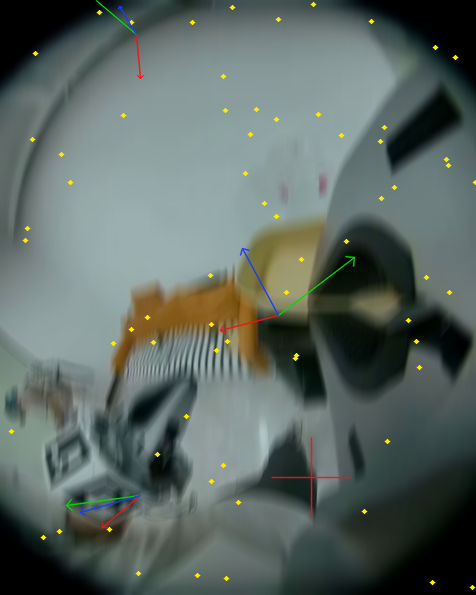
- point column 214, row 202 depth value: 30.5 in
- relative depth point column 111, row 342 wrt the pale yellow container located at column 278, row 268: 55.8 in
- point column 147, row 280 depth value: 45.9 in
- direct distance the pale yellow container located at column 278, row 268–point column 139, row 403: 9.6 in
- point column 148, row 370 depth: 43.5 in
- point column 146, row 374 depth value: 42.9 in
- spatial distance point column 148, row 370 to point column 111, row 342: 43.7 in
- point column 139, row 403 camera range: 5.1 in
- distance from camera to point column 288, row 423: 30.1 in
